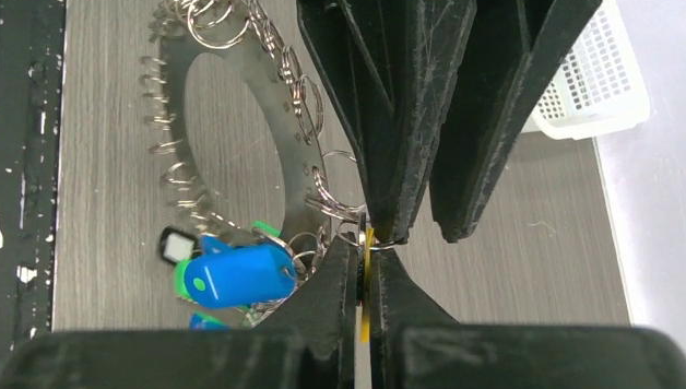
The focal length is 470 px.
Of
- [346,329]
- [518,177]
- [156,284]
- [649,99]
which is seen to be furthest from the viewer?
[649,99]

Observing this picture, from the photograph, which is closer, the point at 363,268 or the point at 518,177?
the point at 363,268

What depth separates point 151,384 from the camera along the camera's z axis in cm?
3.3

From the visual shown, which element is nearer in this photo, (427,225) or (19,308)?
(19,308)

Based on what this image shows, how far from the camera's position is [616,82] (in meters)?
0.645

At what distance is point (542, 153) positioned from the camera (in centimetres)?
64.9

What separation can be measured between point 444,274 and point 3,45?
442 millimetres

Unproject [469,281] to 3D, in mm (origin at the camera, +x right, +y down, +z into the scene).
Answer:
(144, 99, 531)

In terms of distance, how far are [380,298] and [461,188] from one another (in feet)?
0.187

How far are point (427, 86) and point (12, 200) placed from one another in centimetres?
34.7

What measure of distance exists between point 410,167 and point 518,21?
47 millimetres

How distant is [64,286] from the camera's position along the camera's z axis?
1.147ft

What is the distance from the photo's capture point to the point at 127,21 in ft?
1.361

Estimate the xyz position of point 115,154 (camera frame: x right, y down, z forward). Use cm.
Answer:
(-18.0, -3.2, 38.6)

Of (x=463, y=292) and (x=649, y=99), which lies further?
(x=649, y=99)

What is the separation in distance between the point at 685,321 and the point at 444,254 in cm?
39.1

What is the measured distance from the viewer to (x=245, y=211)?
0.426 m

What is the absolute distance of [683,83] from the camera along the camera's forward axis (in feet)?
2.076

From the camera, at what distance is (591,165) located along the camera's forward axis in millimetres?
702

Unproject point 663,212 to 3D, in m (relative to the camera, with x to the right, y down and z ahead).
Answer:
(0.466, 0.026, 0.651)

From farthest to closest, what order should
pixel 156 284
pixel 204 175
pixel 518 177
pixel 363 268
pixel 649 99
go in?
pixel 649 99 → pixel 518 177 → pixel 204 175 → pixel 156 284 → pixel 363 268

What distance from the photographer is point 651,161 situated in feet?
2.190

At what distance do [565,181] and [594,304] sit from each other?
6.89 inches
